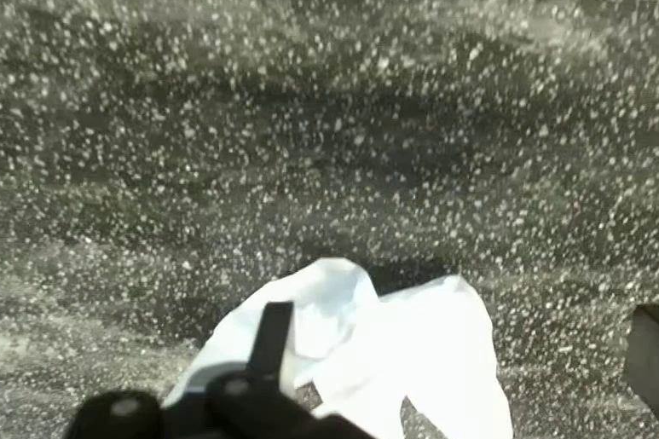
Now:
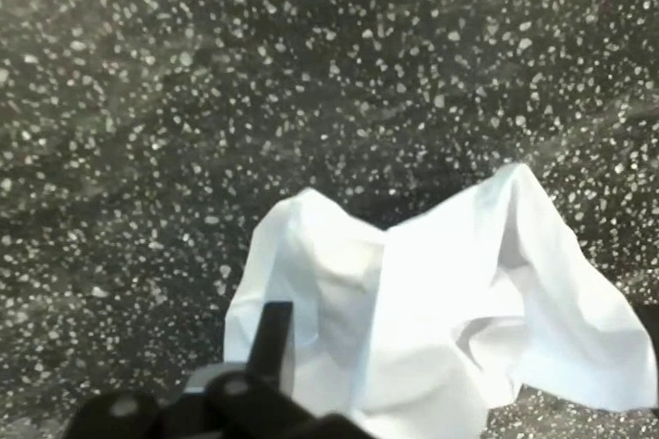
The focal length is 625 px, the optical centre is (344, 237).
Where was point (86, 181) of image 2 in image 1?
[212, 204]
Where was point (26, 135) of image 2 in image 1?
[187, 167]
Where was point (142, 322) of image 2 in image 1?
[206, 291]
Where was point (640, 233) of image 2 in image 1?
[547, 344]
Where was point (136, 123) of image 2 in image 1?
[260, 184]
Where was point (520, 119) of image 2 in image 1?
[498, 259]
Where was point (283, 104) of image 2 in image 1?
[356, 204]
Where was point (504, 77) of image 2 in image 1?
[498, 234]
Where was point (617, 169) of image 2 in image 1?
[547, 305]
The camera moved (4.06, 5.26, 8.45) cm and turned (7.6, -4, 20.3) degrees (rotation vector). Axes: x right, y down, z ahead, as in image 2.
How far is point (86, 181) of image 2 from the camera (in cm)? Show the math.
In image 1: (212, 204)
Lens distortion: small
Corrected for the turn = (212, 204) rotated by (-7.6, 4, -20.3) degrees = (267, 325)
Shift in x = 267 - 86 = 181 px
Pixels from centre = 267 - 344 = -77 px
Depth = (focal length * move right - pixels from centre * move ahead) / shift = (625 * 4.06 - (-77) * 8.45) / 181 = (2537.5 - (-650.65)) / 181 = 3188.15 / 181 = 17.6 cm
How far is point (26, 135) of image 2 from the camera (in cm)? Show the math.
In image 1: (187, 167)
Lens distortion: small
Corrected for the turn = (187, 167) rotated by (-7.6, 4, -20.3) degrees = (232, 299)
Shift in x = 232 - 26 = 206 px
Pixels from centre = 232 - 344 = -112 px
Depth = (focal length * move right - pixels from centre * move ahead) / shift = (625 * 4.06 - (-112) * 8.45) / 206 = (2537.5 - (-946.4)) / 206 = 3483.9 / 206 = 16.9 cm
